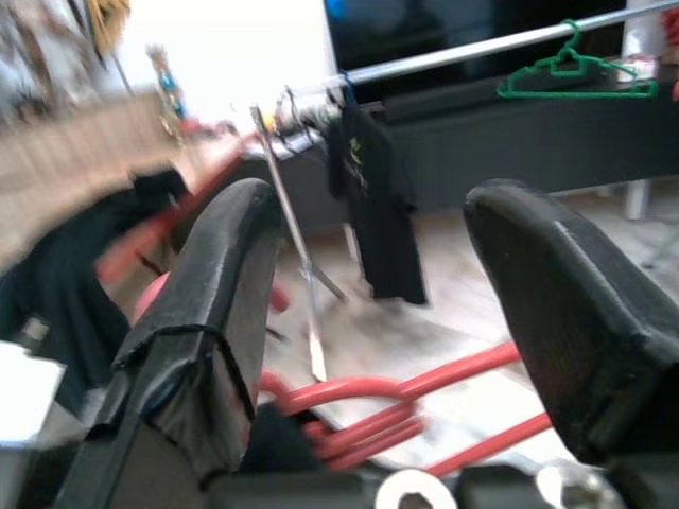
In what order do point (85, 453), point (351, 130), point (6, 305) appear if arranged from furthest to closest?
point (351, 130)
point (6, 305)
point (85, 453)

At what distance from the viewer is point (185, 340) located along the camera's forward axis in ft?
0.264

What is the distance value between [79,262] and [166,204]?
0.167 meters

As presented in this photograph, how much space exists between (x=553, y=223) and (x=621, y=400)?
0.032 m

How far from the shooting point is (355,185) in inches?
42.78

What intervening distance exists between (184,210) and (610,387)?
758 mm

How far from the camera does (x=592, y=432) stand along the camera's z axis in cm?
7.6

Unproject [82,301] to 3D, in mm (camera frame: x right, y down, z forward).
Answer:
(-364, 75, 598)

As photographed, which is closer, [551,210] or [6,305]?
[551,210]

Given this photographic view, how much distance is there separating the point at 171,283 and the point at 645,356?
7.7 cm

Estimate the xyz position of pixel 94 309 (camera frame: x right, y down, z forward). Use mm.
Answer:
(-349, 86, 603)

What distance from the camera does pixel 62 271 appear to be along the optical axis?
60.3cm

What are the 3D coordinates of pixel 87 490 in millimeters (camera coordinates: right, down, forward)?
(-36, 35, 61)

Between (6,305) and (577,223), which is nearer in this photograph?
(577,223)

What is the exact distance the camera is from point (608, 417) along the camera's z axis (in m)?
0.074

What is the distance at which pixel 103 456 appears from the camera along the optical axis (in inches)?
2.49

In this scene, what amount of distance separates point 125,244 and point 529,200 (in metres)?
0.676

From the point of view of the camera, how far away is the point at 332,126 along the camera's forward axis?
1.028m

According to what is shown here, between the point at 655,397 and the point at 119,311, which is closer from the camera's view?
the point at 655,397

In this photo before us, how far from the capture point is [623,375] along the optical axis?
0.071 m

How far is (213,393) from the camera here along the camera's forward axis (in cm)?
8.4

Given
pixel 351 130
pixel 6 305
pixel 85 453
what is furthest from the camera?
pixel 351 130

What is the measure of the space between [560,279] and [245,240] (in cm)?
5.4
